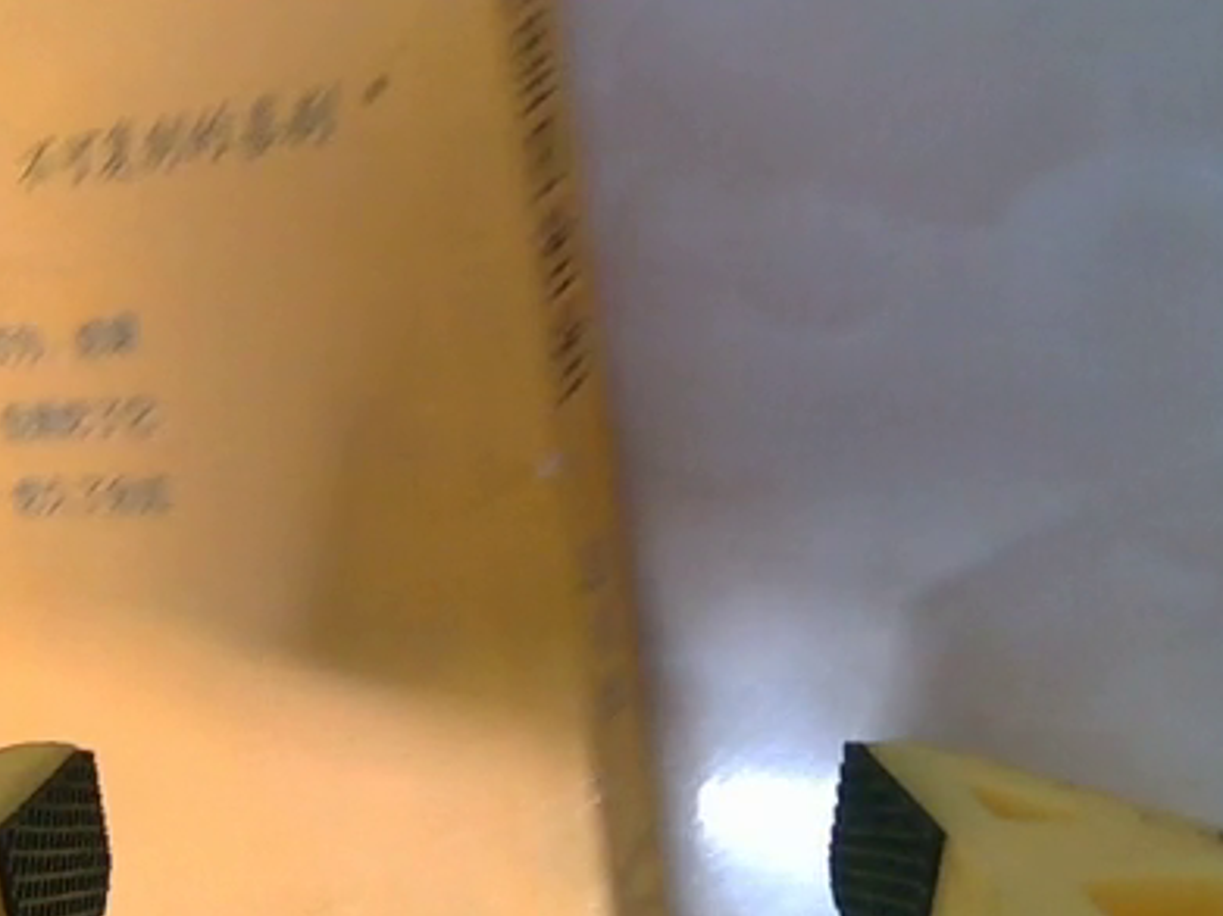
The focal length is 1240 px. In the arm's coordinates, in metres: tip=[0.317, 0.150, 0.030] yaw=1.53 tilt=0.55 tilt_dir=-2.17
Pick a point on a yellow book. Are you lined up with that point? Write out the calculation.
Yellow book: pixel (29, 257)
Going straight down, the gripper lands at: (536, 736)
Error right in the image ≈ -0.055 m
Error up in the image ≈ 0.038 m
Image right, in the arm's axes = (cos(yaw), sin(yaw)) = (cos(1.53), sin(1.53)) = (0.041, 0.999)
Image up, in the arm's axes = (-sin(yaw), cos(yaw)) = (-0.999, 0.041)
Move = error right × image right + error up × image up = -0.055 × (0.041, 0.999) + 0.038 × (-0.999, 0.041) = (-0.040, -0.053) m
Goal = tip + move = (0.317, 0.150) + (-0.040, -0.053) = (0.277, 0.097) m
Distance to move = √((-0.040)² + (-0.053)²) = 0.066 m
Lined up (within 0.02 m)? 0.066 ≥ 0.02, so no
